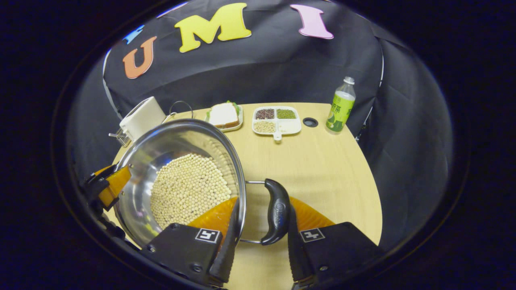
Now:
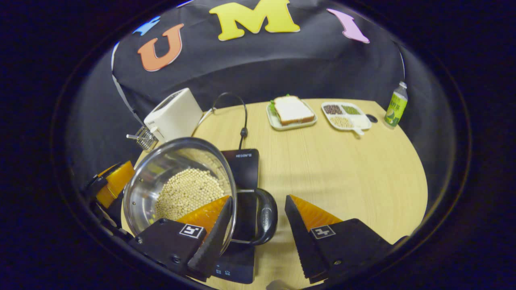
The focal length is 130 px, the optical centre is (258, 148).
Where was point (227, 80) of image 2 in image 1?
[185, 88]
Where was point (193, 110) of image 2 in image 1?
[157, 114]
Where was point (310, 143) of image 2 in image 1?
hidden
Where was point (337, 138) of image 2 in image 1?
[255, 143]
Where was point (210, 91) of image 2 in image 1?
[173, 97]
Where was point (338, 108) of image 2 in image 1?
[272, 112]
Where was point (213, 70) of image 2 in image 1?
[175, 79]
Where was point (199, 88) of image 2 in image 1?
[165, 94]
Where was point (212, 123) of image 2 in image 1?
hidden
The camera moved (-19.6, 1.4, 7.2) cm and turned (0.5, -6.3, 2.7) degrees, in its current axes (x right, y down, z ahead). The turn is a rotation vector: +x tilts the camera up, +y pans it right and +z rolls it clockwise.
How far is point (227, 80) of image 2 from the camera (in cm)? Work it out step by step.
Match in image 1: (185, 88)
Lens distortion: too large to triangulate
Depth by eye ≈ 50.9 cm
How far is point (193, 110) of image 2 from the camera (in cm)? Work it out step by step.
Match in image 1: (157, 114)
Lens distortion: too large to triangulate
Depth by eye ≈ 46.3 cm
